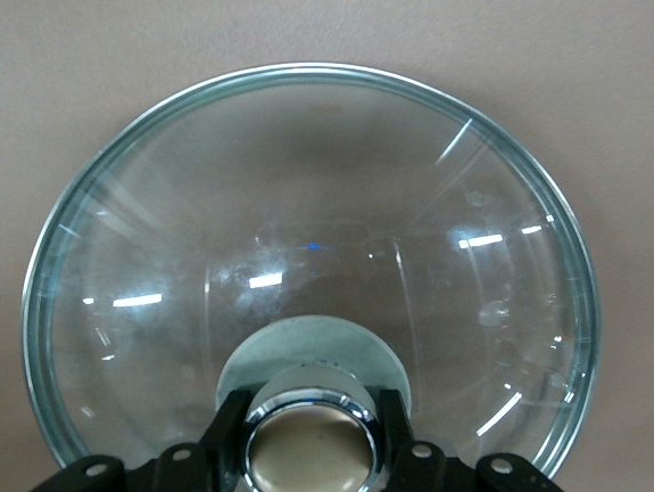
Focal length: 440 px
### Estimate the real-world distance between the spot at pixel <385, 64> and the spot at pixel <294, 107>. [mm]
38 millimetres

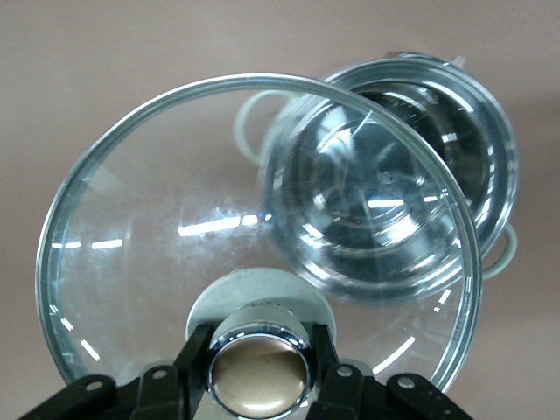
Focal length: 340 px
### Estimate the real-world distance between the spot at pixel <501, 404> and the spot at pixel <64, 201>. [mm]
692 millimetres

